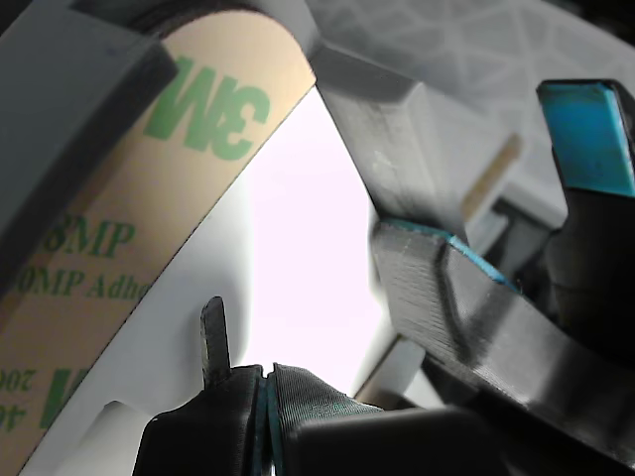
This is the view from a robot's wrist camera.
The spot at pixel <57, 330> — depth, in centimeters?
Roughly 9.0 centimeters.

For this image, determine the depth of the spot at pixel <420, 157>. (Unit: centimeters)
Roughly 12.1 centimeters.

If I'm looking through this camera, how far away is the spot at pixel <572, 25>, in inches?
Roughly 80.2 inches.

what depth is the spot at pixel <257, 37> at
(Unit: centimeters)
Roughly 9.5 centimeters.

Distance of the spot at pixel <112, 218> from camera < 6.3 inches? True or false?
True.

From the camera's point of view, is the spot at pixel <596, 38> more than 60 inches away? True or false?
True.

